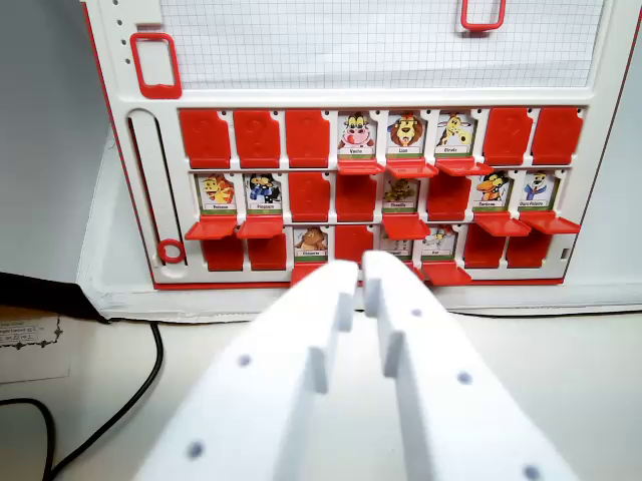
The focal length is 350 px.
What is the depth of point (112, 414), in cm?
25.3
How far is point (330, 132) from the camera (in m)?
0.224
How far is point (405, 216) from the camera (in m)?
0.247
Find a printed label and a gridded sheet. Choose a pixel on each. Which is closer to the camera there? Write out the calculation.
Printed label: at (215, 189), depth: about 24.4 cm
Gridded sheet: at (235, 44), depth: about 20.1 cm
Depths: 20.1 < 24.4
Answer: gridded sheet
